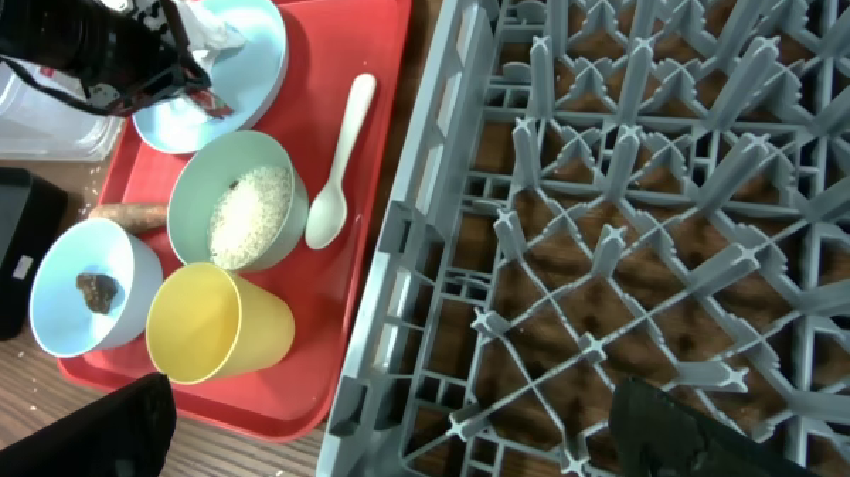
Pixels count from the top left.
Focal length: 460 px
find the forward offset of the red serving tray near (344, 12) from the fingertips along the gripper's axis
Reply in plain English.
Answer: Approximately 40.8 cm.
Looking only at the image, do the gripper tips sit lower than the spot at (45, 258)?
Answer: Yes.
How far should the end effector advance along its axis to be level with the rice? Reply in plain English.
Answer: Looks like 29.0 cm.
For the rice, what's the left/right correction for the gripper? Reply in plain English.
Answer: From here, 12.3 cm to the left.
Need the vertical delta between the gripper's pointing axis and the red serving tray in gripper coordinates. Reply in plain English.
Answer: Looks like 7.9 cm up.
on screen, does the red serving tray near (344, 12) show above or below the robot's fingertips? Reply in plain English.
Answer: The red serving tray near (344, 12) appears above the robot's fingertips in the camera image.
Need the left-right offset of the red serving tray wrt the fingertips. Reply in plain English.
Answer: Something like 4.8 cm to the left.
